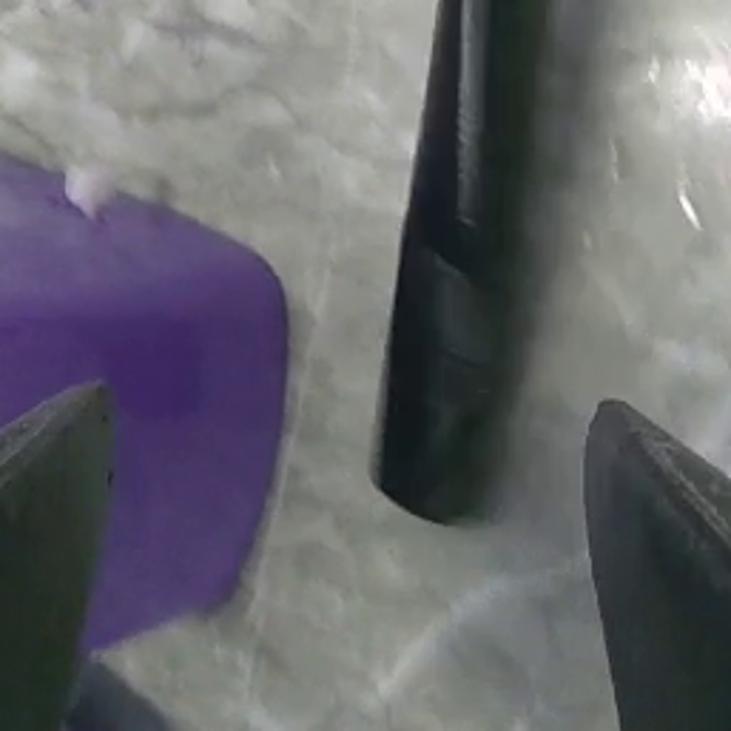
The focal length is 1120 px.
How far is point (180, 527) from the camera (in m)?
0.23
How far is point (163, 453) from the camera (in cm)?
22.1
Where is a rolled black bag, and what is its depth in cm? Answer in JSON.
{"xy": [470, 163], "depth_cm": 20.1}
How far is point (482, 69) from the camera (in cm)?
19.8
